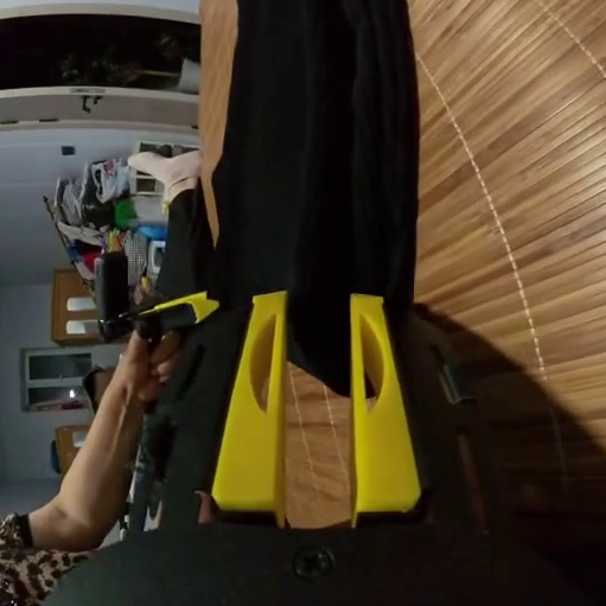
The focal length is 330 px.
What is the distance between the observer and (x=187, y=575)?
4.2cm

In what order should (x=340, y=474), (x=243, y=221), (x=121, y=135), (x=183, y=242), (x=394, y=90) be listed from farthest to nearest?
(x=121, y=135)
(x=183, y=242)
(x=243, y=221)
(x=340, y=474)
(x=394, y=90)

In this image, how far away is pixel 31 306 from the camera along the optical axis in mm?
4424

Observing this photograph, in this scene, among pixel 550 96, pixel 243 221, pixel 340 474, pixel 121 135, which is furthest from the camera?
pixel 121 135

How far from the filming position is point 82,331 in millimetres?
4133

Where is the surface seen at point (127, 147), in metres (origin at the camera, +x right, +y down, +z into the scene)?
(-1.524, -1.334, 2.471)

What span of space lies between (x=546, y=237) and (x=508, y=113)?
5.8 cm

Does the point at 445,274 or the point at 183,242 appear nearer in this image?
the point at 445,274

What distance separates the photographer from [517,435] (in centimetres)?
12.0

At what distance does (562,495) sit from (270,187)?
0.305 m

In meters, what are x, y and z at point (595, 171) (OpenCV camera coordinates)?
(0.105, -0.049, 0.085)

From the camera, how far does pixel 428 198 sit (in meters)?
0.162

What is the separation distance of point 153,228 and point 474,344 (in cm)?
297.3

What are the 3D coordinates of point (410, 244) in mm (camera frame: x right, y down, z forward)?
(58, -32, 172)

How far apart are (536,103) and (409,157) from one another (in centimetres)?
7.4

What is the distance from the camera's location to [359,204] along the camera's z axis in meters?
0.179

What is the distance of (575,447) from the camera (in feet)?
0.312

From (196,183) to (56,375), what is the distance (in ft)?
16.921

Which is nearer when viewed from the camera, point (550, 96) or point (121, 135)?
point (550, 96)

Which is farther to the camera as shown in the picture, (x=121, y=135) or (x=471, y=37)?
(x=121, y=135)

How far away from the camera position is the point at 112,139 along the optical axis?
2.337 m

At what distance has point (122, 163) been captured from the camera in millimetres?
2412

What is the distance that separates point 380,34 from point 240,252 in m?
0.260
